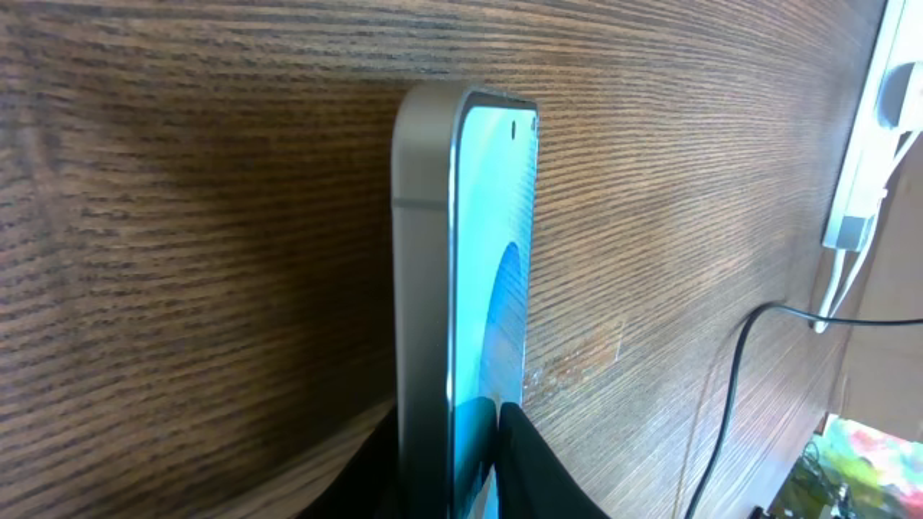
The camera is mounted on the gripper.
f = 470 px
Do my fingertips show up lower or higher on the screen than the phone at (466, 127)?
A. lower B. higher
A. lower
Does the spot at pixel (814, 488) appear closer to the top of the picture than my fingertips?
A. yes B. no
B. no
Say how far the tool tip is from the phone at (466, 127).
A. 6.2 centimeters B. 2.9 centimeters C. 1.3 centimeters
A. 6.2 centimeters
